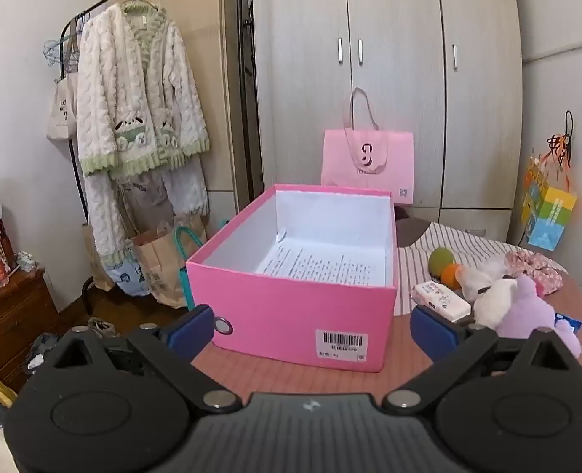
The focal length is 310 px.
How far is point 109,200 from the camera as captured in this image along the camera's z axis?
0.938 m

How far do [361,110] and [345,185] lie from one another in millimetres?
289

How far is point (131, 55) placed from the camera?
839 mm

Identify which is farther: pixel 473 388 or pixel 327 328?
pixel 327 328

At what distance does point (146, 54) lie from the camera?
911 millimetres

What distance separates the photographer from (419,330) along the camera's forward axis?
12.3 cm

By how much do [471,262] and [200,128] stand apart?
106.4 centimetres

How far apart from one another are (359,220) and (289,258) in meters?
0.133

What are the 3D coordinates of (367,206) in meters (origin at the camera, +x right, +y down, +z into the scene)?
(0.126, -0.050, 0.505)

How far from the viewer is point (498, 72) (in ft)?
2.862

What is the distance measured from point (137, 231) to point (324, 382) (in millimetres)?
1534

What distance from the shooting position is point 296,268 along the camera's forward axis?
19.31 inches

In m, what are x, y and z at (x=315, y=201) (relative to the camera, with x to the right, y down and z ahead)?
(0.041, -0.059, 0.530)

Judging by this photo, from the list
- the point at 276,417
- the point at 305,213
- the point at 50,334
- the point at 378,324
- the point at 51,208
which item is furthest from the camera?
the point at 51,208

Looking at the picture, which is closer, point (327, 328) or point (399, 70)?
point (327, 328)

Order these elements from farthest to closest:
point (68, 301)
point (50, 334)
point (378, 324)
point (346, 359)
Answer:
1. point (68, 301)
2. point (50, 334)
3. point (346, 359)
4. point (378, 324)

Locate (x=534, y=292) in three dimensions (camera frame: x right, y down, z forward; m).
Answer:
(0.251, 0.059, 0.250)

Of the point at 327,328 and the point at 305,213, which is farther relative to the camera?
the point at 305,213

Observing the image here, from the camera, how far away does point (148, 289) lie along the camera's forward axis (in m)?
1.286

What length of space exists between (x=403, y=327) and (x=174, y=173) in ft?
3.830

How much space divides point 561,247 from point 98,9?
6.335ft

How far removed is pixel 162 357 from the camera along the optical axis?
0.250 ft

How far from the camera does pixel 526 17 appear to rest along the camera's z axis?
74.4cm
